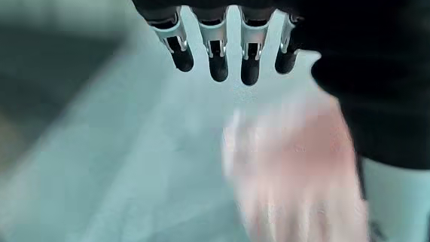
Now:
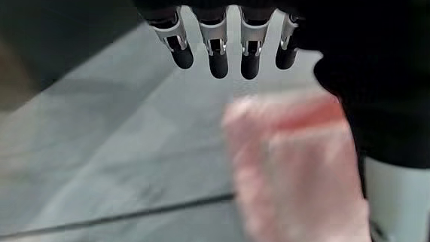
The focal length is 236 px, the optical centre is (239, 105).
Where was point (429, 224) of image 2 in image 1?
on the gripper
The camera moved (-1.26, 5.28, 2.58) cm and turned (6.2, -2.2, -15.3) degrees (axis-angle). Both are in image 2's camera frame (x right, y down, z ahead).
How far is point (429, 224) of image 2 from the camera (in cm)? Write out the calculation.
Match in image 1: it moves with the camera, so can't triangulate
Estimated depth ≈ 8.0 cm
